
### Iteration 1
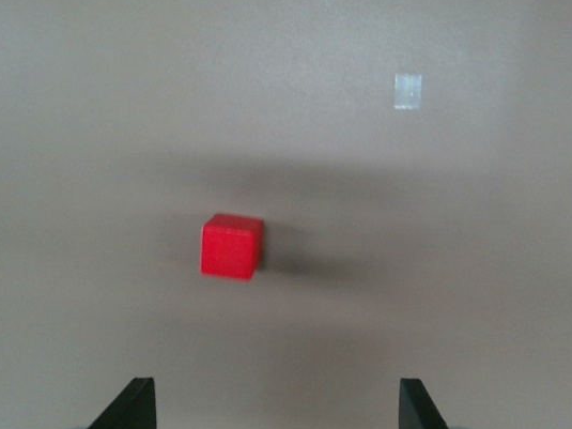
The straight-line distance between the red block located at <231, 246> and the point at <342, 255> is 4.6 inches.

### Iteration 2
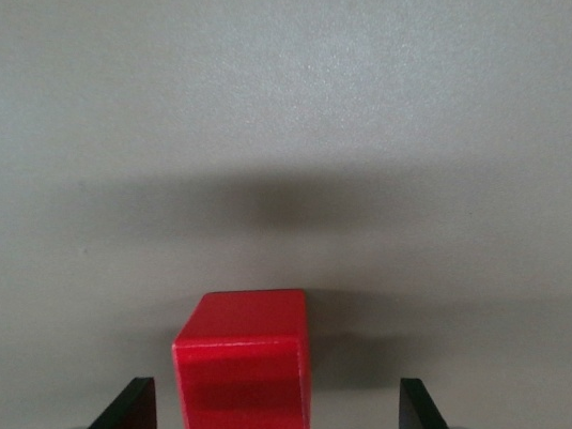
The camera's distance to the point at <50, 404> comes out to 8.4 inches.
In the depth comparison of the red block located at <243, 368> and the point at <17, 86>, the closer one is the red block located at <243, 368>.

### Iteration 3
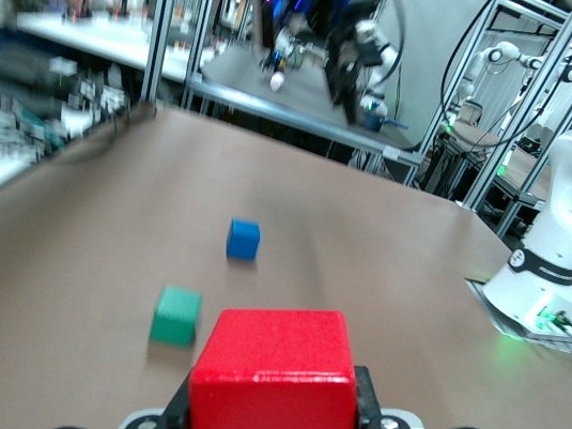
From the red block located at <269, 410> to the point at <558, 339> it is 38.4 inches.

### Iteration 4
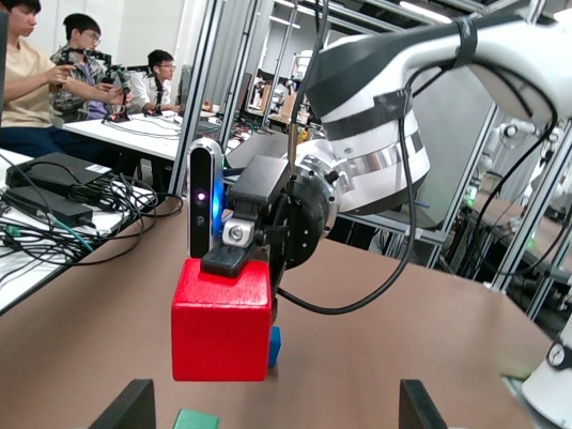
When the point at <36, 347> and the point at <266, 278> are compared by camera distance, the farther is the point at <36, 347>.
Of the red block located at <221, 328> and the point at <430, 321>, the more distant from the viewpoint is the point at <430, 321>.

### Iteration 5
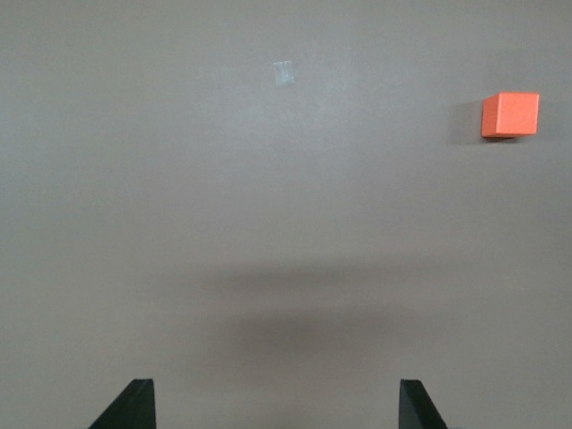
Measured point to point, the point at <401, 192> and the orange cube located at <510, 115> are 6.4 inches apart.
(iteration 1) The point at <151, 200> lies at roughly 16.9 inches from the camera.
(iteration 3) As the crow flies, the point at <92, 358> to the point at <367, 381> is 16.6 inches.
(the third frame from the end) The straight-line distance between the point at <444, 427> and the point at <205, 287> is 15.6 inches.
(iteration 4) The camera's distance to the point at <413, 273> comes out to 55.7 inches.
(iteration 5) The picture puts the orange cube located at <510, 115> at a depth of 19.7 inches.
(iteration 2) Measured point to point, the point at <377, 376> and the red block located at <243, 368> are 3.3 inches apart.
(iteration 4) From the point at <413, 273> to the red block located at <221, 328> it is 47.8 inches.
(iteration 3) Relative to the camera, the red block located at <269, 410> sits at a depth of 4.4 inches.
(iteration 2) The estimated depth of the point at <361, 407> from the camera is 8.0 inches.
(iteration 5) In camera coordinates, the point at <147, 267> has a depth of 23.3 inches.
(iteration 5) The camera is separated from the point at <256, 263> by 22.9 inches.
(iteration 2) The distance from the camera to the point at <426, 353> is 7.8 inches.
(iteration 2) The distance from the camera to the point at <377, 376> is 7.9 inches.
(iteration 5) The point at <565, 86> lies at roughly 21.0 inches from the camera.
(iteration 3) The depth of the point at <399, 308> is 30.3 inches.
